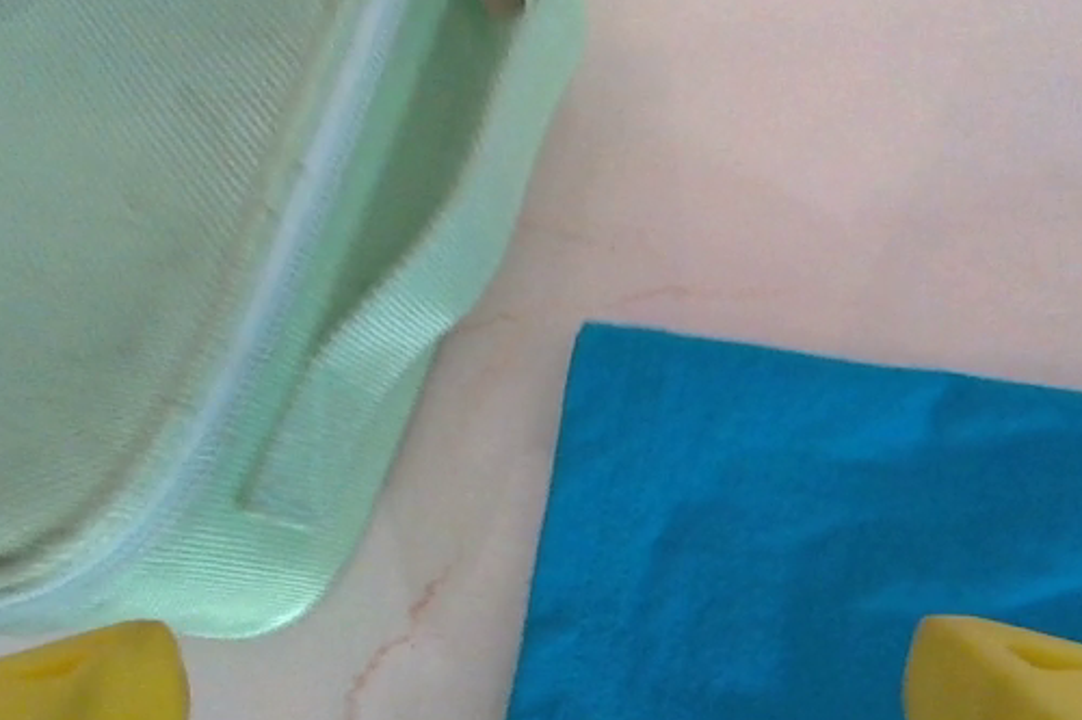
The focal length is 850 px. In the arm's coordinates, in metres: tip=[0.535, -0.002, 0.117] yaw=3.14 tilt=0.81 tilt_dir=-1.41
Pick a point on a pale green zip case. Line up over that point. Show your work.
Pale green zip case: at (198, 100)
Going straight down, the gripper lands at: (619, 662)
Gap right in the picture ≈ -0.062 m
Gap up in the picture ≈ 0.094 m
Picture right, in the arm's axes = (cos(yaw), sin(yaw)) = (cos(3.14), sin(3.14)) = (-1.000, 0.002)
Picture up, in the arm's axes = (-sin(yaw), cos(yaw)) = (-0.002, -1.000)
Move = gap right × picture right + gap up × picture up = -0.062 × (-1.000, 0.002) + 0.094 × (-0.002, -1.000) = (0.062, -0.094) m
New position = tip + move = (0.535, -0.002) + (0.062, -0.094) = (0.597, -0.096) m
Distance to move = √(0.062² + (-0.094)²) = 0.113 m
Lined up to begin with (within 0.02 m)? 0.113 ≥ 0.02, so no
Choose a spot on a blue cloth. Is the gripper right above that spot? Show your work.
Blue cloth: at (767, 511)
Going straight down, the gripper lands at: (619, 662)
Gap right in the picture ≈ 0.034 m
Gap up in the picture ≈ 0.031 m
Picture right, in the arm's axes = (cos(yaw), sin(yaw)) = (cos(3.14), sin(3.14)) = (-1.000, 0.002)
Picture up, in the arm's axes = (-sin(yaw), cos(yaw)) = (-0.002, -1.000)
Move = gap right × picture right + gap up × picture up = 0.034 × (-1.000, 0.002) + 0.031 × (-0.002, -1.000) = (-0.034, -0.031) m
New position = tip + move = (0.535, -0.002) + (-0.034, -0.031) = (0.501, -0.033) m
Distance to move = √((-0.034)² + (-0.031)²) = 0.046 m
Lined up (within 0.02 m)? 0.046 ≥ 0.02, so no
